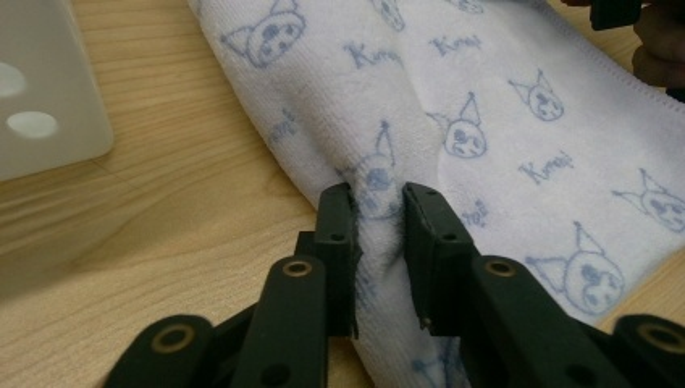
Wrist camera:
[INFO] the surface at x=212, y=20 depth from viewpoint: 103 millimeters
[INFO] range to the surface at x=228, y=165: 120 millimeters
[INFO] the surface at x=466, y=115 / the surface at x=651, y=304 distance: 98 millimeters
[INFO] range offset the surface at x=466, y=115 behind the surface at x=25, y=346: 55 millimeters
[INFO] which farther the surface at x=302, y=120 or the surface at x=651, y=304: the surface at x=651, y=304
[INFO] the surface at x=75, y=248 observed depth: 95 millimeters
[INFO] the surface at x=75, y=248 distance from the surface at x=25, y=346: 25 millimeters
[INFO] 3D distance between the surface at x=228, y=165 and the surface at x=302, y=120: 37 millimeters
